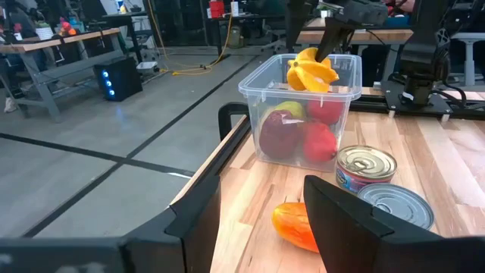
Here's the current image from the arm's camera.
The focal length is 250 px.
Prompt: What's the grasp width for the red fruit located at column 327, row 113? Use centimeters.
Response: Approx. 4.6 cm

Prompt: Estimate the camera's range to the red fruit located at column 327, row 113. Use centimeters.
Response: Approx. 35.7 cm

